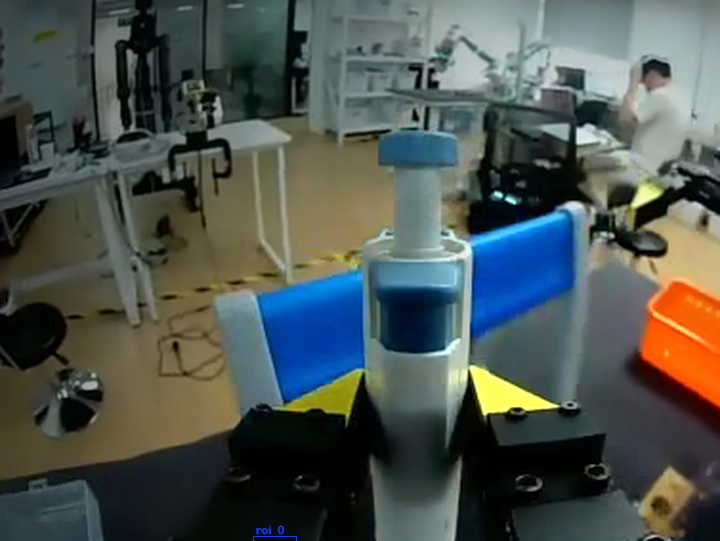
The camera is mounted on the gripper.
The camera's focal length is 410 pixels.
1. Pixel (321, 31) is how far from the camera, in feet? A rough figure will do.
About 14 feet from the camera.
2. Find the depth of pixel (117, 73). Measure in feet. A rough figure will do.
The camera is 7 feet from pixel (117, 73).
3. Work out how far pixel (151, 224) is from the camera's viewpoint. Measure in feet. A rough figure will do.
It's about 8 feet away.
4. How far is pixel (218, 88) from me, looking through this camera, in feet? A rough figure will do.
Somewhere near 16 feet.
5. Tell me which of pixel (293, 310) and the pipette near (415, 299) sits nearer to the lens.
I'd say the pipette near (415, 299).
